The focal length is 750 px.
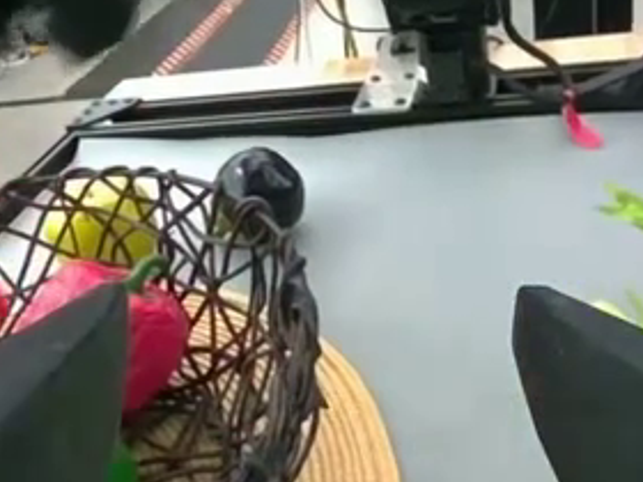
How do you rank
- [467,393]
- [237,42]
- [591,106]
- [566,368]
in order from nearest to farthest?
[566,368], [467,393], [591,106], [237,42]

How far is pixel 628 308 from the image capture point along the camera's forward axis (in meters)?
0.405

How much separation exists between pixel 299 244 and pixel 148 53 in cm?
296.4

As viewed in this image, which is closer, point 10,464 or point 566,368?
point 10,464

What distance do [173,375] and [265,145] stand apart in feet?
0.964

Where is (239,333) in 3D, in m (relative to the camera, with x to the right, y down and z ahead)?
(-0.042, 0.047, 0.381)

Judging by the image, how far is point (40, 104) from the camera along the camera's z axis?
312.5cm

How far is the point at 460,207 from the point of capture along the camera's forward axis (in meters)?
0.506

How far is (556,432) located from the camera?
0.324 ft

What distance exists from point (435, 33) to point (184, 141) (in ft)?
0.785

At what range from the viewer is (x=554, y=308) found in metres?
0.099

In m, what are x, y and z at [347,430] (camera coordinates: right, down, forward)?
(0.012, 0.091, 0.368)

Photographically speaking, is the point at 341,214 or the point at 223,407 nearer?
the point at 223,407

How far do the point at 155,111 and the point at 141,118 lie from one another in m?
0.016

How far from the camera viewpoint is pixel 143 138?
0.687 m

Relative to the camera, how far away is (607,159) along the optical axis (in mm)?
522

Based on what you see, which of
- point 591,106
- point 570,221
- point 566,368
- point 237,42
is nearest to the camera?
point 566,368

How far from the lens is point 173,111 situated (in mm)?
722

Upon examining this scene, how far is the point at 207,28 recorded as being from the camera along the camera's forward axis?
334.6 cm

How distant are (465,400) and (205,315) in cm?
14.6

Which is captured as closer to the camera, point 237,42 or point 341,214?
point 341,214

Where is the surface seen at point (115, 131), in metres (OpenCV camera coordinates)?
(-0.200, -0.106, 0.701)

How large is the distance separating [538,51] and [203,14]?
3148mm
